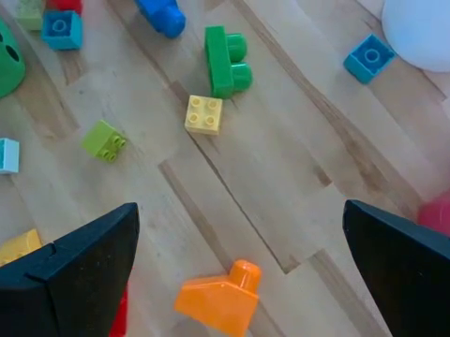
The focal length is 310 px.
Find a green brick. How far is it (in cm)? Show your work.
Position in the image: (103, 141)
Edge pixels: (89, 131), (117, 152)
Span in pixels = √((117 - 89)² + (152 - 131)²) = 35 px
True span ≈ 3.2 cm
Distance = focal length · true span / span in pixels = 310 · 3.2 / 35 = 28.3 cm
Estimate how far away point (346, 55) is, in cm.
31.4
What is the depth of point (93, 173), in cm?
30.8
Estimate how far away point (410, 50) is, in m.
0.294
